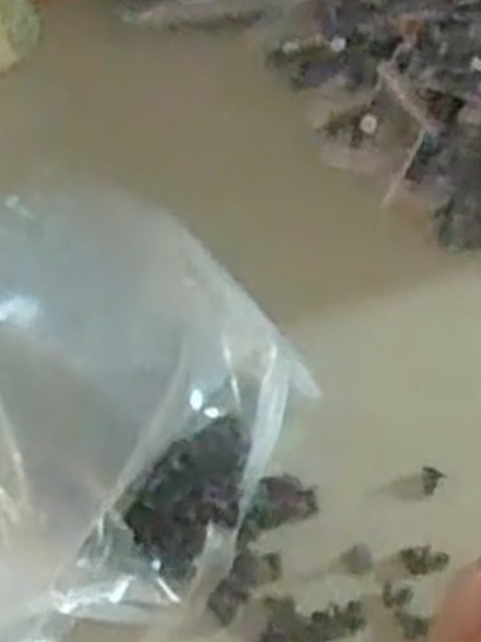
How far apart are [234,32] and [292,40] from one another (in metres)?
0.041

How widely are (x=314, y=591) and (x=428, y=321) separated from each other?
5.99 inches

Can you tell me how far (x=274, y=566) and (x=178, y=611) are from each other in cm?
5.0

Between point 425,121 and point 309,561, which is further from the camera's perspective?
point 425,121

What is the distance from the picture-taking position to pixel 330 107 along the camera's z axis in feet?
2.114

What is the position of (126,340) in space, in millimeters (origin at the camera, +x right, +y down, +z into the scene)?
(-52, 9, 502)

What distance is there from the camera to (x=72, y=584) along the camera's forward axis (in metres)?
0.467

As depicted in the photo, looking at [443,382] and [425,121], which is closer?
[443,382]

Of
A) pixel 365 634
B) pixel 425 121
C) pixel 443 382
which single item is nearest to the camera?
pixel 365 634

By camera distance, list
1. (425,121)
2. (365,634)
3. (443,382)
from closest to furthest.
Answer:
(365,634), (443,382), (425,121)

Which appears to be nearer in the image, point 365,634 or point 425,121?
point 365,634

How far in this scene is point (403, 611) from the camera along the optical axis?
0.475m

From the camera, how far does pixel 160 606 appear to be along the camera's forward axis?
47.6 centimetres

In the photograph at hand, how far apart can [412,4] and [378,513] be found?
311 mm

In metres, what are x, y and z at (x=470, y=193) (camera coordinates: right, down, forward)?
(0.123, -0.068, 0.585)

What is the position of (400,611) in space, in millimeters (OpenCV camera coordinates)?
(70, 126, 476)

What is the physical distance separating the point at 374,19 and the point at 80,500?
34.4cm

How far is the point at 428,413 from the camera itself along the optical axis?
0.524 meters

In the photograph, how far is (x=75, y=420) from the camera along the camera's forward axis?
49.1 cm

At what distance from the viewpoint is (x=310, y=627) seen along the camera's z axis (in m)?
0.481

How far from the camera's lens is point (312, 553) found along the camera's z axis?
0.498 meters

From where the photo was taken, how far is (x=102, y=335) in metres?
0.502

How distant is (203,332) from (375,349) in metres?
0.096
